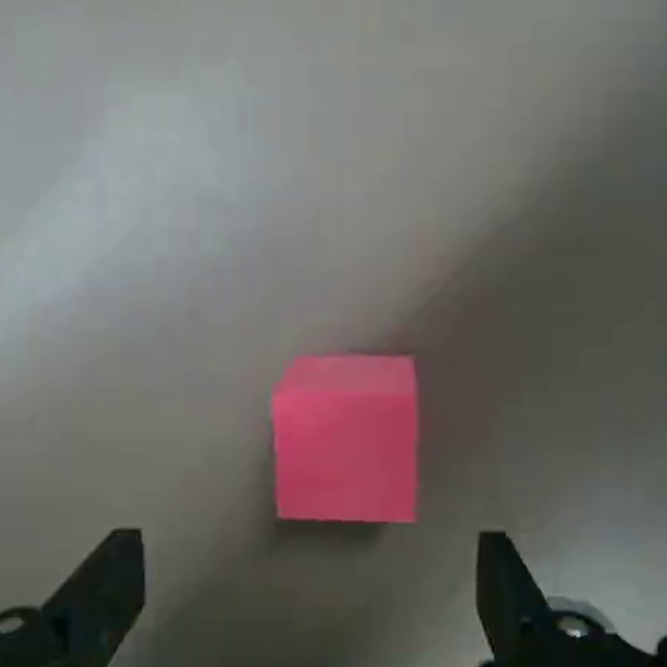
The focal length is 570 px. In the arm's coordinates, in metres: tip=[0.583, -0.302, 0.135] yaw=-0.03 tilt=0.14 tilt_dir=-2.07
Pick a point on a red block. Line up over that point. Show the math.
Red block: at (346, 428)
Spot straight below the gripper: (338, 434)
Gap right in the picture ≈ 0.003 m
Gap up in the picture ≈ 0.003 m
Picture right, in the arm's axes = (cos(yaw), sin(yaw)) = (cos(-0.03), sin(-0.03)) = (1.000, -0.030)
Picture up, in the arm's axes = (-sin(yaw), cos(yaw)) = (0.030, 1.000)
Move = gap right × picture right + gap up × picture up = 0.003 × (1.000, -0.030) + 0.003 × (0.030, 1.000) = (0.003, 0.003) m
Target = tip + move = (0.583, -0.302) + (0.003, 0.003) = (0.586, -0.299) m
Distance to move = √(0.003² + 0.003²) = 0.004 m
Lined up to begin with (within 0.02 m)? 0.004 < 0.02, so yes
